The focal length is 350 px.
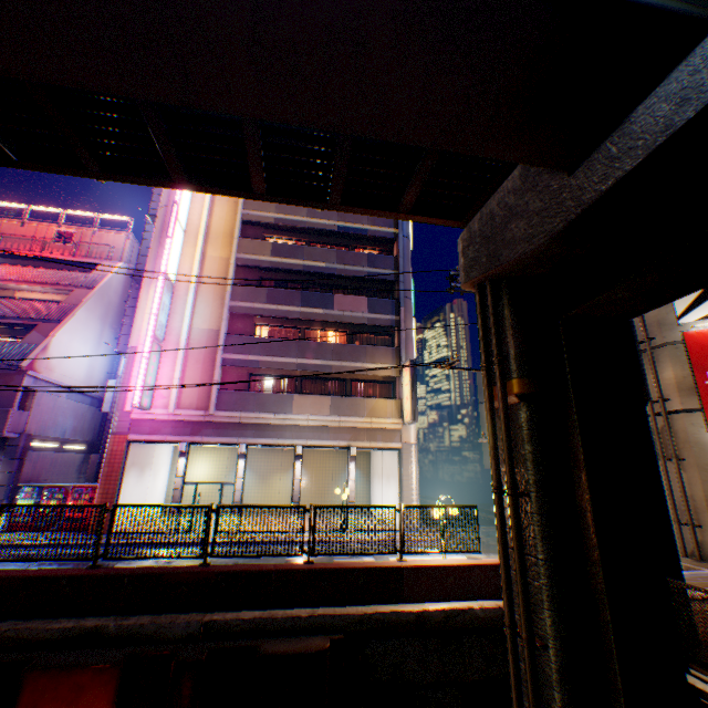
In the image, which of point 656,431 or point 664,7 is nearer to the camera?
point 664,7

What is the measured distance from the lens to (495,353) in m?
8.02

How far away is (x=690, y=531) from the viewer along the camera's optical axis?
14062mm

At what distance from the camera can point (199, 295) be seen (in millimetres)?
20250

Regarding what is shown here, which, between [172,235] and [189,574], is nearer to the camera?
[189,574]

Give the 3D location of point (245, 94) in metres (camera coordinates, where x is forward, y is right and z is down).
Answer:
(4.62, -1.42, -3.39)

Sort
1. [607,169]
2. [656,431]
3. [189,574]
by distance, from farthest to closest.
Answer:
[656,431] → [189,574] → [607,169]

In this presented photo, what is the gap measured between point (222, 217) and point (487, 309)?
1887cm

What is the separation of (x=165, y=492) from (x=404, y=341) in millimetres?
18584

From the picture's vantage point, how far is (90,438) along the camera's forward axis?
22625 mm

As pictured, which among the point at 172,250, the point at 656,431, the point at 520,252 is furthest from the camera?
the point at 172,250

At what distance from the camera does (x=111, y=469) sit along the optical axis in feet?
55.7

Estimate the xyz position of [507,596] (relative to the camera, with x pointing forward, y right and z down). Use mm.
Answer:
(7027, 3042, 4820)

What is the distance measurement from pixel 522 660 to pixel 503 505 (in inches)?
111

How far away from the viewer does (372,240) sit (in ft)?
80.9

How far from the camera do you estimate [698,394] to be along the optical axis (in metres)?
14.8

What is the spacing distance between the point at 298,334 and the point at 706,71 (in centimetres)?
1983

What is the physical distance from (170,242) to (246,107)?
16.8 m

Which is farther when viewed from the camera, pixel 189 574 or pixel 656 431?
pixel 656 431

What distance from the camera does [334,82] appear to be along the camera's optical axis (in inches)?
175

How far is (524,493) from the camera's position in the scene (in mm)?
7195

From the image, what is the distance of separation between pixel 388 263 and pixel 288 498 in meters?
17.5

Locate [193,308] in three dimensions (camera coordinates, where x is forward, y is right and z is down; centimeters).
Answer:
(1989, -904, -258)
